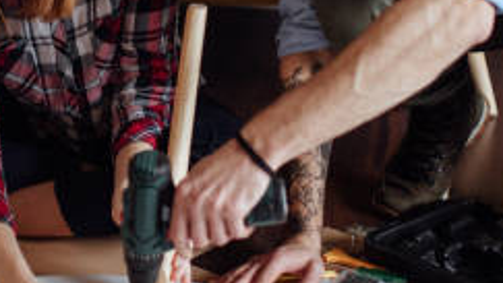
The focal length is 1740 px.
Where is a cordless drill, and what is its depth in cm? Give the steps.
Location: (160, 213)
Edge pixels: (121, 228), (286, 191)
Apparent size = sqrt((286 - 121)**2 + (228 - 191)**2) = 169 px
True size ~ 19.8 cm
Distance from the camera = focal length * true size / apparent size = 1740 * 19.8 / 169 = 203.9 cm
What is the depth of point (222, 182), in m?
2.037
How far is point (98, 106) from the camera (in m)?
2.668
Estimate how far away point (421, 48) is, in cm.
213.2
